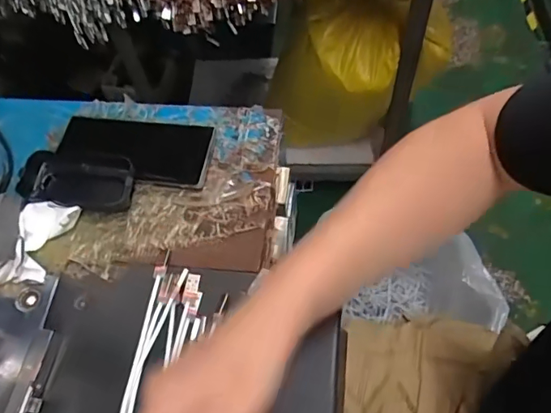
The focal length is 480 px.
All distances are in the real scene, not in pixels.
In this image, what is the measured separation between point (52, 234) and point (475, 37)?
157.6 cm

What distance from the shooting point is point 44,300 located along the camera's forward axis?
0.434m

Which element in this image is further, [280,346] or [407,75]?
[407,75]

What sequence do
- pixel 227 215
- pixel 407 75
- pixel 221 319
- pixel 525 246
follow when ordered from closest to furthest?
pixel 221 319 → pixel 227 215 → pixel 407 75 → pixel 525 246

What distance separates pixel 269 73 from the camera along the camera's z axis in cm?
146.5

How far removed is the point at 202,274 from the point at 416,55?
741 millimetres

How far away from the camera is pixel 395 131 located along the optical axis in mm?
1216

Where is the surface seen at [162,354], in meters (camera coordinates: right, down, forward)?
(-0.093, 0.122, 0.393)

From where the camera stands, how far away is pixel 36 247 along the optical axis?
44.8 centimetres

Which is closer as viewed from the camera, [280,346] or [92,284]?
[280,346]

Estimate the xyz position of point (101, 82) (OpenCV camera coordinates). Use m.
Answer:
(-0.570, -0.407, 1.600)

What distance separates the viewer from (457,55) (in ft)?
5.297

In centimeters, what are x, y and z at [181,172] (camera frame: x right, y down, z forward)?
(-9.8, -3.5, 50.4)

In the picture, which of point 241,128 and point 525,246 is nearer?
point 241,128

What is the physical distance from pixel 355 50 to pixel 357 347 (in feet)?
2.025

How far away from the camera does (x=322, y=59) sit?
96.8cm

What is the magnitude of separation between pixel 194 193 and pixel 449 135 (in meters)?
0.239

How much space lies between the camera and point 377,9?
950 millimetres

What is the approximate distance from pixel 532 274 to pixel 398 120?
1.881 feet

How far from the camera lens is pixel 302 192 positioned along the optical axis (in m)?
1.420

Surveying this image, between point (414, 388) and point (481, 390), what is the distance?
6.9 cm

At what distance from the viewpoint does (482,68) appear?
1.532 meters

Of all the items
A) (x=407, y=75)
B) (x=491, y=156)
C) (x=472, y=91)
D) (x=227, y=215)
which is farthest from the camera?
(x=472, y=91)
